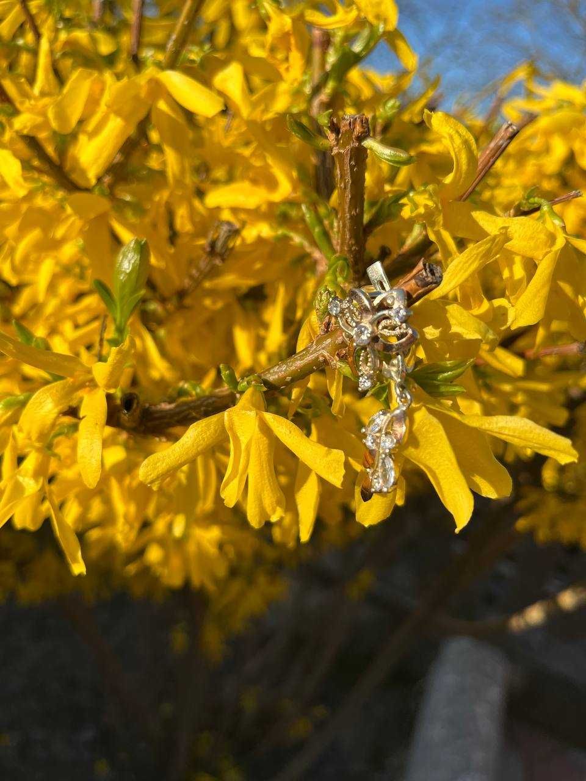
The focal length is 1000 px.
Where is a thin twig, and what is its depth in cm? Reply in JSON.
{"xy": [270, 376], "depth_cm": 16.9}
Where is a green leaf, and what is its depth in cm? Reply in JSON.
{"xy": [130, 271], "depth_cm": 17.6}
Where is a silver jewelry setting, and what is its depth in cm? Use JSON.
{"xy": [379, 363], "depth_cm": 15.3}
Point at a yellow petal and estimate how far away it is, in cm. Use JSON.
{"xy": [439, 463], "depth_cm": 15.7}
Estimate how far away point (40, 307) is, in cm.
23.5
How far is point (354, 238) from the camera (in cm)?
17.8
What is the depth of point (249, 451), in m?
0.16
